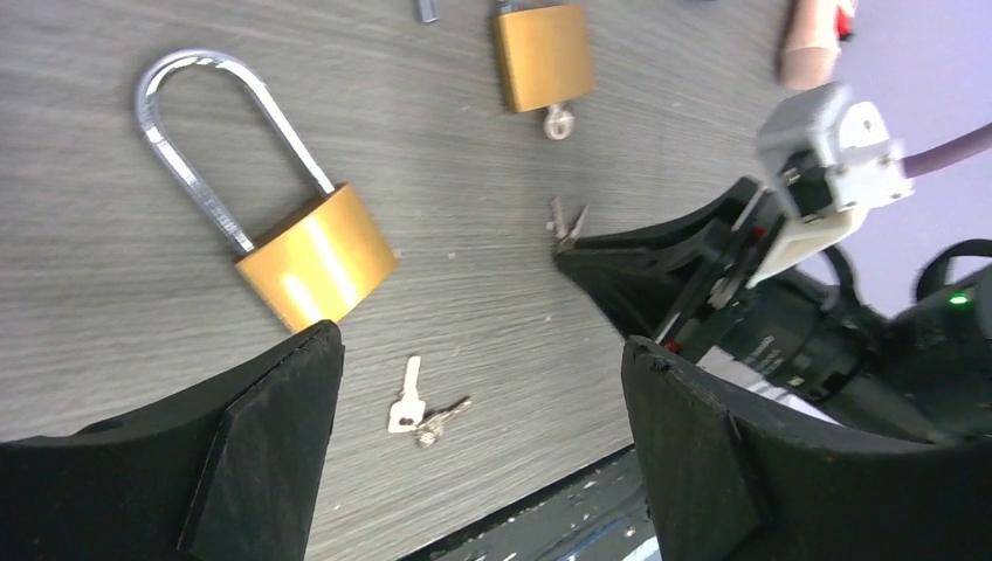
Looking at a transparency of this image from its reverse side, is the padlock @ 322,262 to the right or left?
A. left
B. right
B
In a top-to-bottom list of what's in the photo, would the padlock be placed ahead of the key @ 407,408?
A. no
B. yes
B
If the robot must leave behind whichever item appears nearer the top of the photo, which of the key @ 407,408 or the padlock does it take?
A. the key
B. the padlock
A
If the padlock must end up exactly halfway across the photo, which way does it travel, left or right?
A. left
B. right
B
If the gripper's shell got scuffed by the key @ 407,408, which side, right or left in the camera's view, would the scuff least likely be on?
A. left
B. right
B
